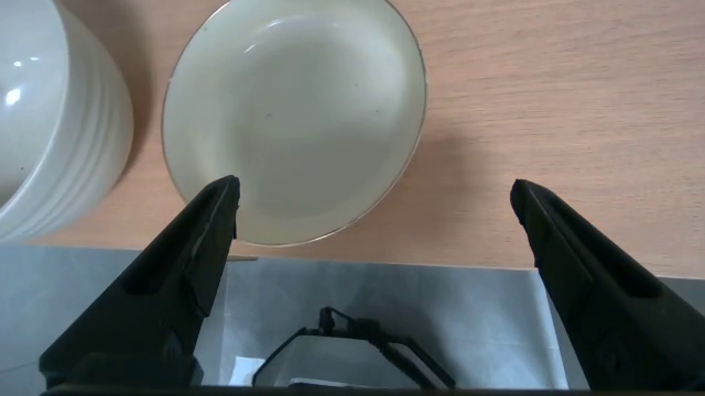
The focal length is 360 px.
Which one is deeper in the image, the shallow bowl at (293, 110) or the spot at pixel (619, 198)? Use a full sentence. Of the spot at pixel (619, 198) and the shallow bowl at (293, 110), the camera is farther from the shallow bowl at (293, 110).
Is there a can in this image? No
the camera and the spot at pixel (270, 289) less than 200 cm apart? Yes
